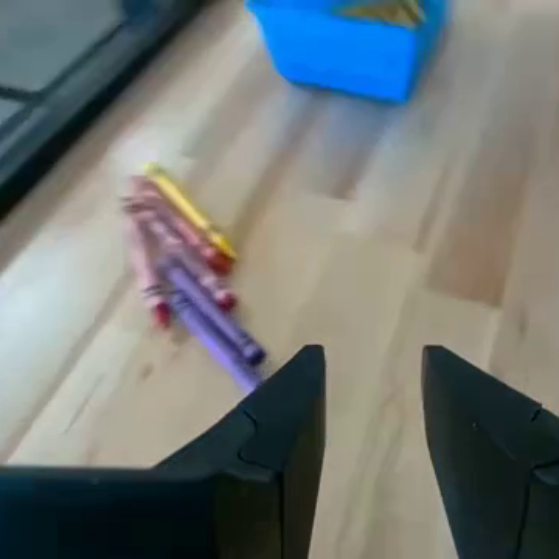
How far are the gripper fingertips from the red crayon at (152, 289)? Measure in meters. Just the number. 0.175
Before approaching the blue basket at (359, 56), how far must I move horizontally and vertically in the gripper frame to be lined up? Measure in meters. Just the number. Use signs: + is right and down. [0.004, -0.081]
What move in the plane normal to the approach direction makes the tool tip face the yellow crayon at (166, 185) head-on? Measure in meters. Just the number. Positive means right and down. [-0.110, -0.009]
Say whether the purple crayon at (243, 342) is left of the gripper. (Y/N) Y
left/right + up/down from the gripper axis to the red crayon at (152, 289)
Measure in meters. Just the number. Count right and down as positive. [-0.102, 0.033]
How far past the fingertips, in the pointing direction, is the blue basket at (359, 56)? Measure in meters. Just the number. 0.235
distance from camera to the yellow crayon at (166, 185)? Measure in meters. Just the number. 0.296
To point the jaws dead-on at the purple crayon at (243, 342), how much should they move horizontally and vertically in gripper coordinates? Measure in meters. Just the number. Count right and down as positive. [-0.052, 0.049]
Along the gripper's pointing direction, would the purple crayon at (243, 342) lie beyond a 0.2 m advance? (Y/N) N
